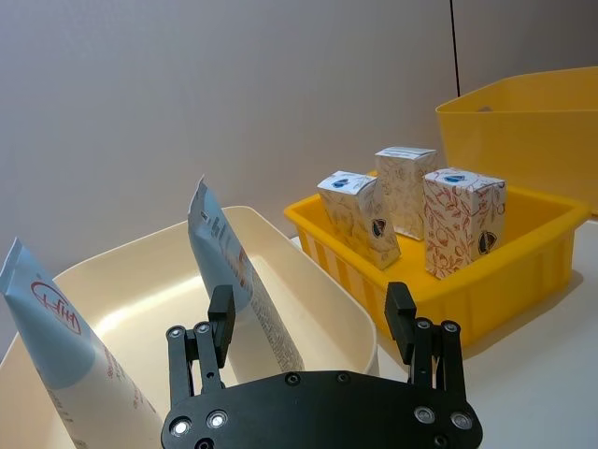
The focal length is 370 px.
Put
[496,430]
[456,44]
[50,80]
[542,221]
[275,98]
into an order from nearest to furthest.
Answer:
[496,430] → [542,221] → [50,80] → [275,98] → [456,44]

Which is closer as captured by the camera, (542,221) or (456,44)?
(542,221)

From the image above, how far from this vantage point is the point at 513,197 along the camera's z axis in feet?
1.11

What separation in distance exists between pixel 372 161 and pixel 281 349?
1.247 feet

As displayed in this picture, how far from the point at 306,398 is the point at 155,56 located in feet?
1.32

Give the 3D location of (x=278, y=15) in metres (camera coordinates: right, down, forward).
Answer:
(-0.023, -0.252, 0.437)

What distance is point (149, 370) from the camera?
1.151 ft

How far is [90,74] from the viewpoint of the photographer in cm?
38.2

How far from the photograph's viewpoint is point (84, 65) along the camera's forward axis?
0.38 meters

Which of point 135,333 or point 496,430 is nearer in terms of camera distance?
point 496,430

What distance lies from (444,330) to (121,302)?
1.341 ft

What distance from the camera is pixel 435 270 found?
13.90 inches

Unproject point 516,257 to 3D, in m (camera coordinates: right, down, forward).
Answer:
(0.150, 0.021, 0.250)

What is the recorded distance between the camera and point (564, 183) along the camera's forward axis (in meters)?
0.39

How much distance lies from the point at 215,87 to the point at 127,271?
0.25 meters

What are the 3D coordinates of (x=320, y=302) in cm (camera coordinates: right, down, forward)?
(1.9, 6.6, 32.0)

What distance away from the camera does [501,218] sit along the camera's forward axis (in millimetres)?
299

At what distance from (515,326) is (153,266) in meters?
0.39

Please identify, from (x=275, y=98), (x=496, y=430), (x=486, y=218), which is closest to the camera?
(x=496, y=430)

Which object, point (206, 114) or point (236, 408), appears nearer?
point (236, 408)

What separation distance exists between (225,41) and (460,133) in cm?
31.3

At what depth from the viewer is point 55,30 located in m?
0.36

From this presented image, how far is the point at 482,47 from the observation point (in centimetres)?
56.7
